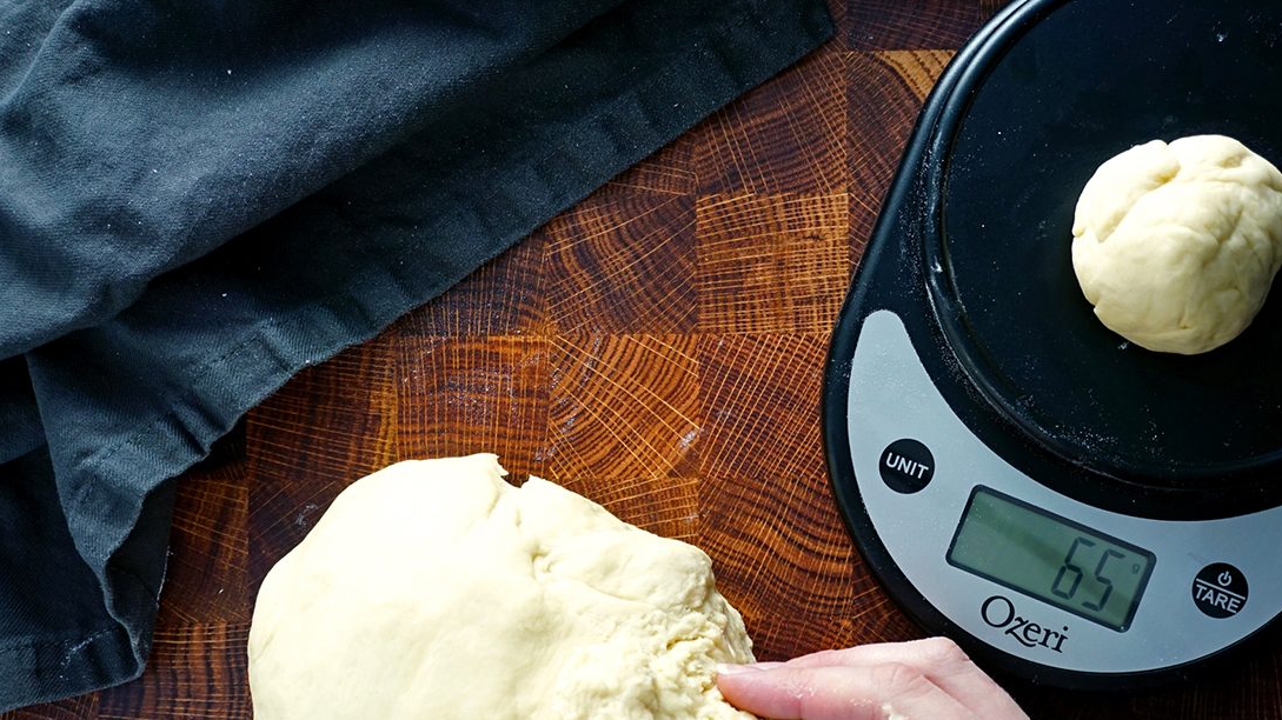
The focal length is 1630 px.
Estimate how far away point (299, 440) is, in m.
0.50
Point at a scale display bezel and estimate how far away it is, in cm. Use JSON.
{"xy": [1064, 561], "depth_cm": 45.6}
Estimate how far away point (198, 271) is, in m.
0.49
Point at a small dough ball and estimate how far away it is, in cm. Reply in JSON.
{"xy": [1181, 241], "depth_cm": 42.3}
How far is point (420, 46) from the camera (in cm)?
48.3
